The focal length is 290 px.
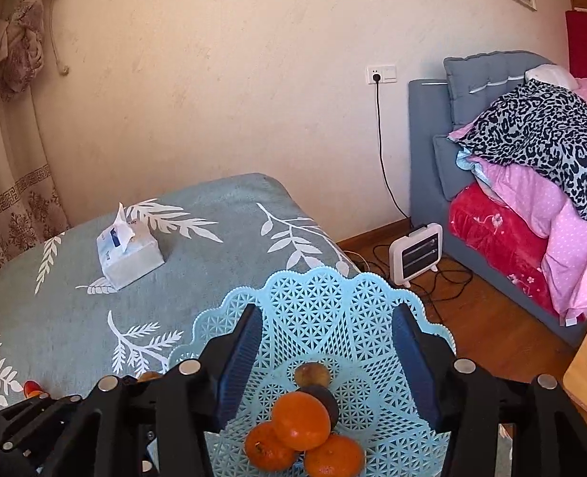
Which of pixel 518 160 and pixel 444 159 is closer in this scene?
pixel 518 160

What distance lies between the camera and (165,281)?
1.219ft

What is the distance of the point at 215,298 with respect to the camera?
334 millimetres

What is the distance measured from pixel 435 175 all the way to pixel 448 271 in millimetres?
486

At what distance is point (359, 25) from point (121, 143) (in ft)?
3.724

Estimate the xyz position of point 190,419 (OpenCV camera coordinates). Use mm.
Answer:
(-25, 41, 55)

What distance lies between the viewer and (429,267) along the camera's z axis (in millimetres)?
1309

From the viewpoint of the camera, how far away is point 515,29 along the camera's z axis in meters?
1.242

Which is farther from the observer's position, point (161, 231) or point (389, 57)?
point (389, 57)

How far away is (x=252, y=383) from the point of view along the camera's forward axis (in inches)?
9.19

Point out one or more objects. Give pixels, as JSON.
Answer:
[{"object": "dark purple-brown round fruit", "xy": [325, 398]}]

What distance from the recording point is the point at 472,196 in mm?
1154

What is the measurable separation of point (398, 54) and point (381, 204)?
0.810 m

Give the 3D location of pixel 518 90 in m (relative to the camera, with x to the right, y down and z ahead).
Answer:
(1.114, -0.765, 1.009)

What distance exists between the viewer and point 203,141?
42.82 inches

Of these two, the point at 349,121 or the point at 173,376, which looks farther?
the point at 349,121

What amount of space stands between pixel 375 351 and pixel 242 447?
13.4 centimetres

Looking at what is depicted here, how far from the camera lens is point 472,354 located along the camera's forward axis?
0.887m
